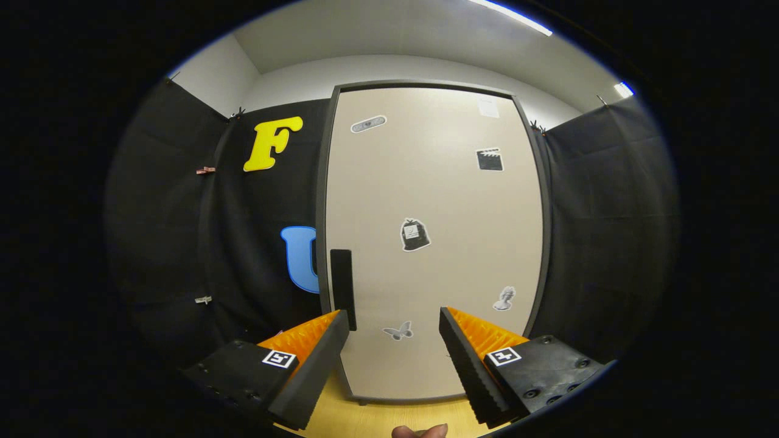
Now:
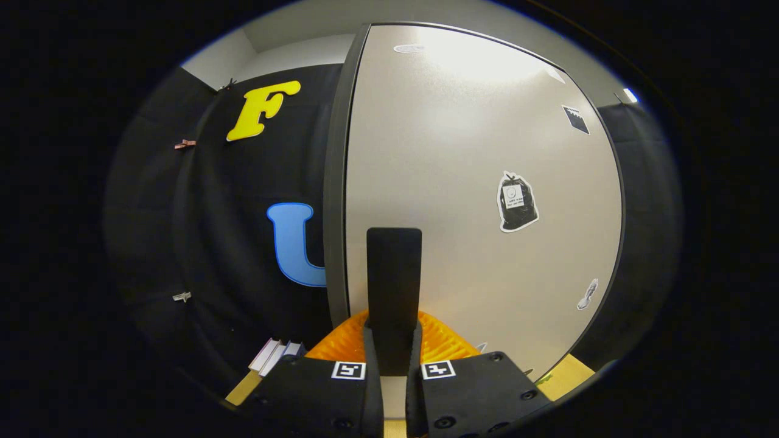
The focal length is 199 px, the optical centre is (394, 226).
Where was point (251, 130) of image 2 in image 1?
[264, 163]
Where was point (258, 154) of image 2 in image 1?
[272, 183]
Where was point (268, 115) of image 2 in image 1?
[277, 150]
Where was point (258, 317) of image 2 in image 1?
[270, 318]
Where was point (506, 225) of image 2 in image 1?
[406, 247]
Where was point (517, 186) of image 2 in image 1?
[414, 225]
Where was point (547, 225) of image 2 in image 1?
[442, 249]
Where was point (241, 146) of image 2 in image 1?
[256, 176]
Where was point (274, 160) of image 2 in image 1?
[285, 190]
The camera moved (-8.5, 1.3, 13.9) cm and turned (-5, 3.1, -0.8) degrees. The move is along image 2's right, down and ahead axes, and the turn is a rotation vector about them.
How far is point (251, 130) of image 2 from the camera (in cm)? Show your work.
In image 1: (264, 163)
Lens distortion: too large to triangulate
Depth by eye ≈ 49.7 cm
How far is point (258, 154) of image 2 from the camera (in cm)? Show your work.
In image 1: (272, 183)
Lens distortion: too large to triangulate
Depth by eye ≈ 52.1 cm
